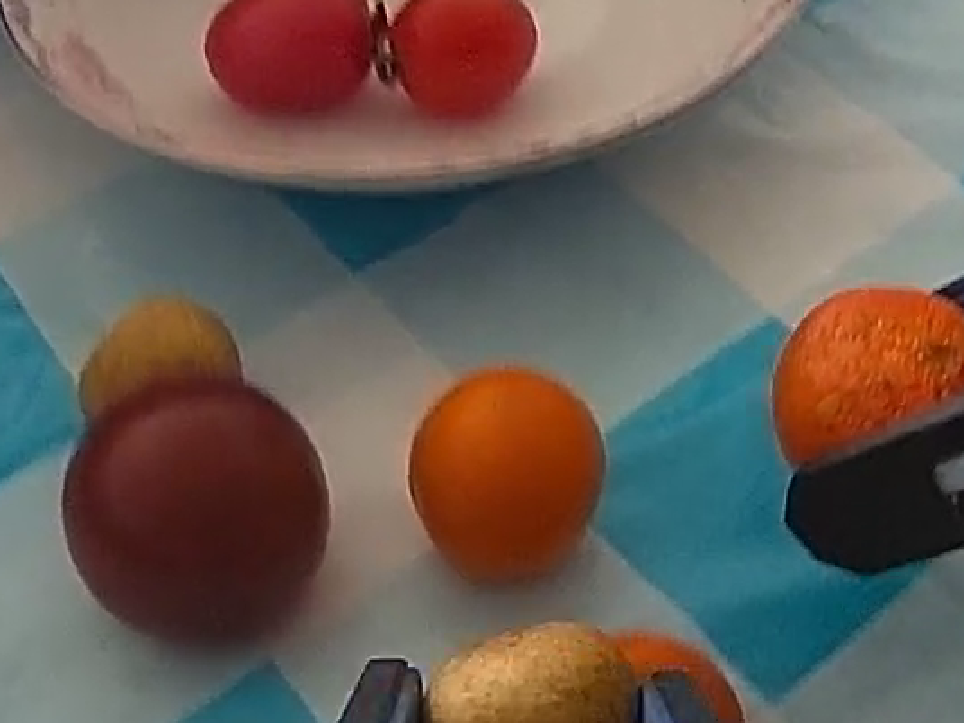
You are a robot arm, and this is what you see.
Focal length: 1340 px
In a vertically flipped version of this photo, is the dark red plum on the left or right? left
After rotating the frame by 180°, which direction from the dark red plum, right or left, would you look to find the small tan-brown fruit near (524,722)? left
